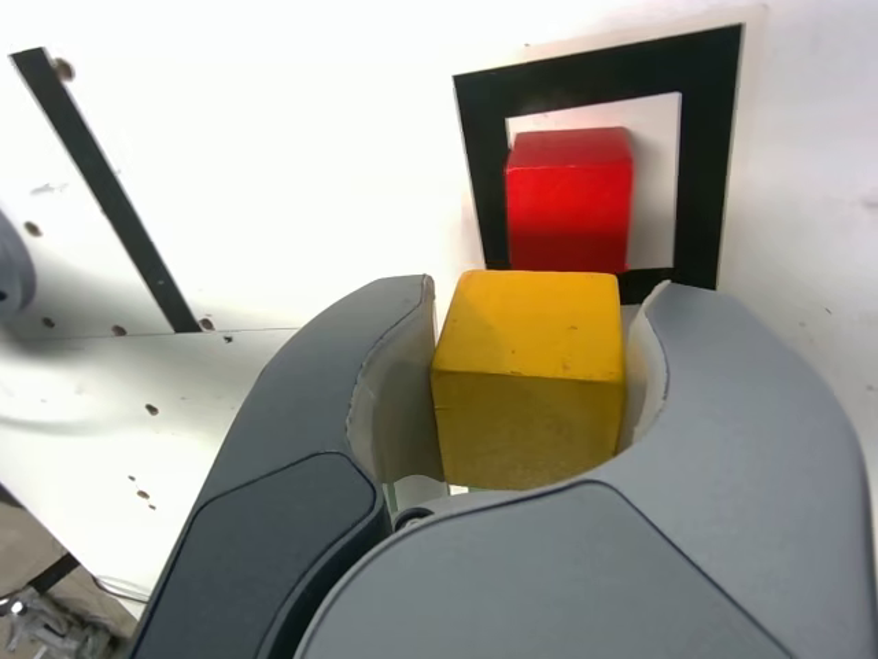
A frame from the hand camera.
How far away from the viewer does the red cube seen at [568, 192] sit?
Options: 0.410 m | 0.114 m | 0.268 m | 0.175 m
0.175 m
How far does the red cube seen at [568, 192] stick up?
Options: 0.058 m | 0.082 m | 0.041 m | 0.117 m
0.041 m
